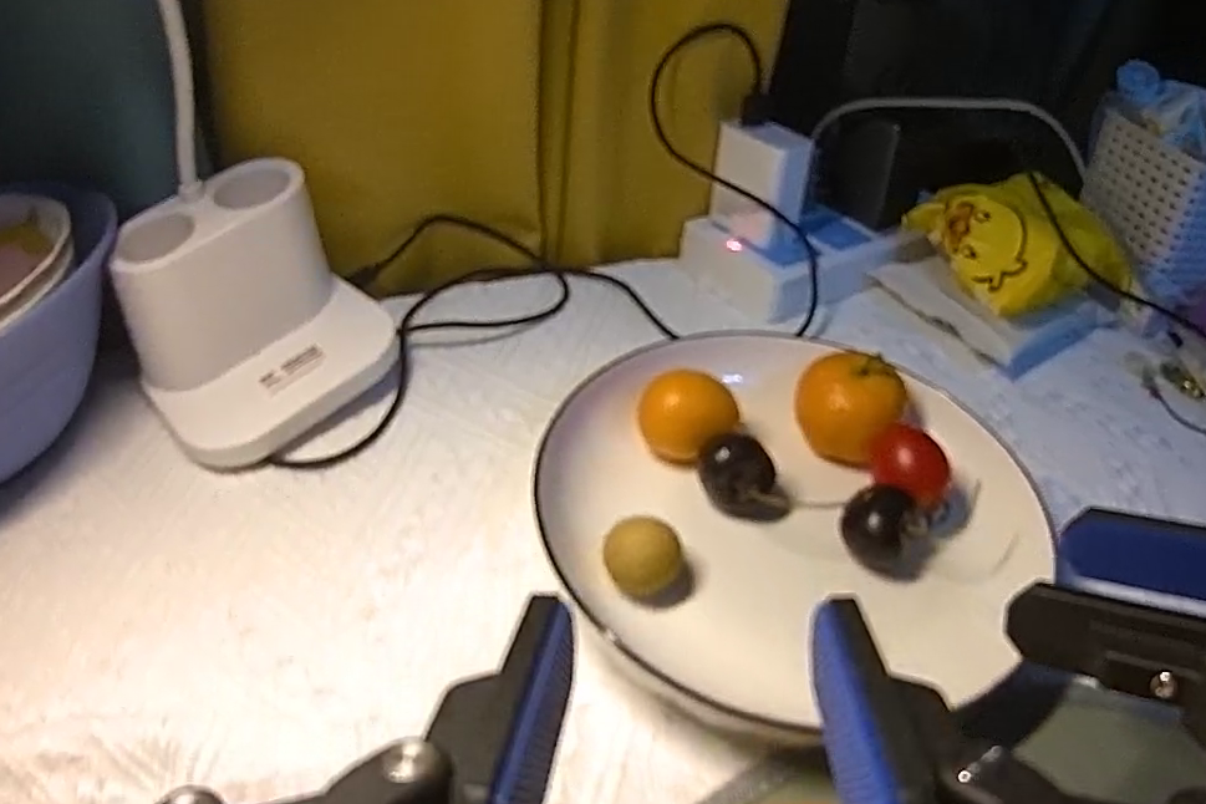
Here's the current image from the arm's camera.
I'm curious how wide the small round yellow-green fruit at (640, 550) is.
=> 1 in
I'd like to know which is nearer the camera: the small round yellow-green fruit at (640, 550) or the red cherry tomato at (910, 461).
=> the small round yellow-green fruit
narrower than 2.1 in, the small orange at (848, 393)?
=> yes
